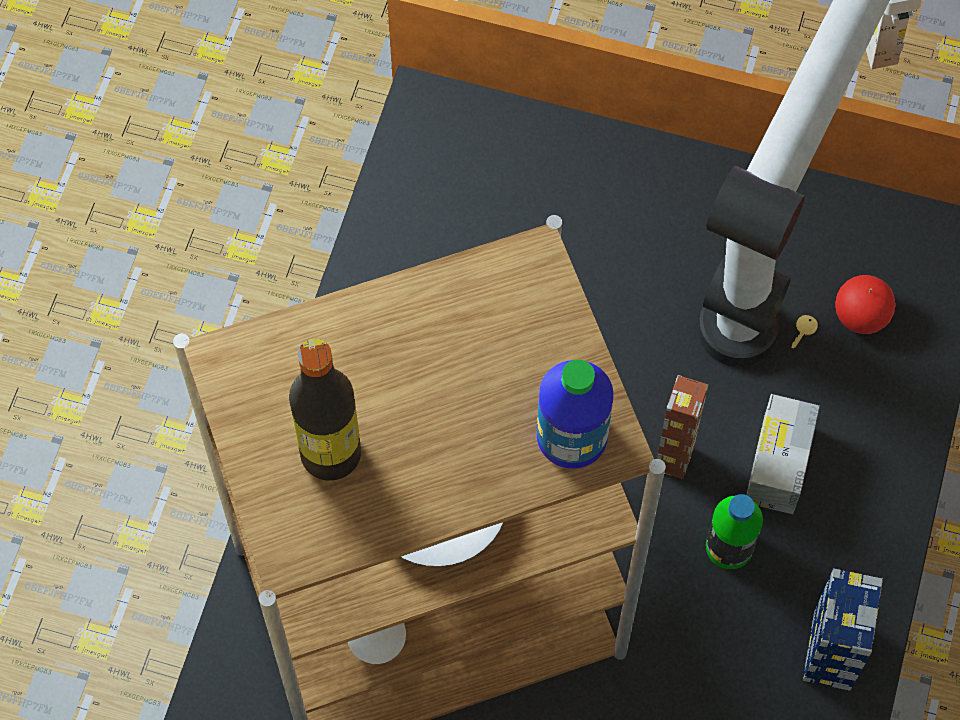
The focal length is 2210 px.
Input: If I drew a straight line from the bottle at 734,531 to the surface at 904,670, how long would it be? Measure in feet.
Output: 2.9 feet
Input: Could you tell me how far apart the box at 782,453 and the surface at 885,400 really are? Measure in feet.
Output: 0.6 feet
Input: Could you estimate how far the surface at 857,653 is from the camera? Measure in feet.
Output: 8.5 feet
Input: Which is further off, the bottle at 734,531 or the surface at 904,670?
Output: The surface at 904,670
